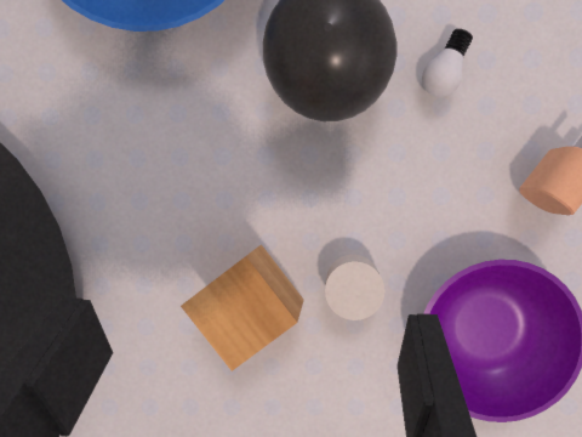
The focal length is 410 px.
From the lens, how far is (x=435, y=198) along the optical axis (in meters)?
0.235

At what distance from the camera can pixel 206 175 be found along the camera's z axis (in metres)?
0.249

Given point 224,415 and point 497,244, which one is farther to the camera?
point 224,415

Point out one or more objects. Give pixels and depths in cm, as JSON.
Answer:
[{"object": "charger", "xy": [566, 176], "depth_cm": 19.2}, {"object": "cap", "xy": [354, 288], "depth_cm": 21.9}, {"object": "bowl", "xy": [511, 338], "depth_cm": 23.2}, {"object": "bulb", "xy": [448, 66], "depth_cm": 20.9}, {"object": "ball", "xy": [329, 56], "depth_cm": 17.3}, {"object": "block", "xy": [245, 307], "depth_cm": 20.8}]

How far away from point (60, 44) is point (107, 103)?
4.4cm

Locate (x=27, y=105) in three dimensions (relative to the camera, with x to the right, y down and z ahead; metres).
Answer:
(-0.157, -0.068, 0.258)

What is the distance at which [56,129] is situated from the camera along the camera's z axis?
0.257 metres

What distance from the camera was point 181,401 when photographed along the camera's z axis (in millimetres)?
262

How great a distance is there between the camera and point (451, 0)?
22.6 centimetres

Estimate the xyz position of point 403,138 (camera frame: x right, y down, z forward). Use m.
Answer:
(0.066, -0.047, 0.234)

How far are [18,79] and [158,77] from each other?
8.4 cm

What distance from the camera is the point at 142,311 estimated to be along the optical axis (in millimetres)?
260

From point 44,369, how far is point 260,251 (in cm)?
15.0

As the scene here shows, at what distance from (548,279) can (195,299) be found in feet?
0.606

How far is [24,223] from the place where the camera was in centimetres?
25.0

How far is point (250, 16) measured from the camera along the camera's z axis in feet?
0.785
